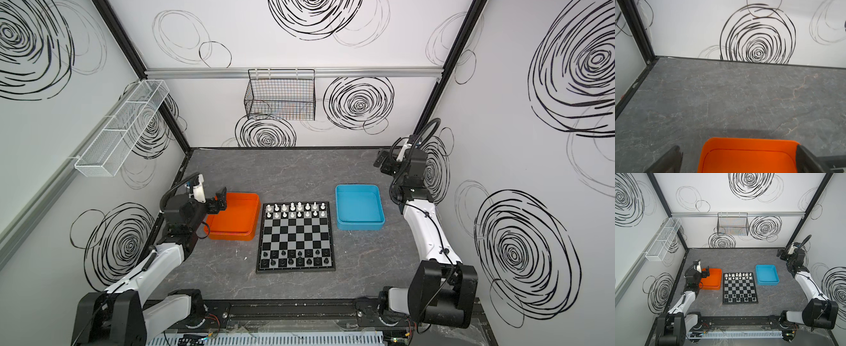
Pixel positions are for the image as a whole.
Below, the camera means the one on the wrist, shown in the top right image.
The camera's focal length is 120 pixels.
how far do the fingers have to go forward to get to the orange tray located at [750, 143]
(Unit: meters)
0.097 m

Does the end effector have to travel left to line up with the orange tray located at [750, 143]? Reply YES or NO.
NO

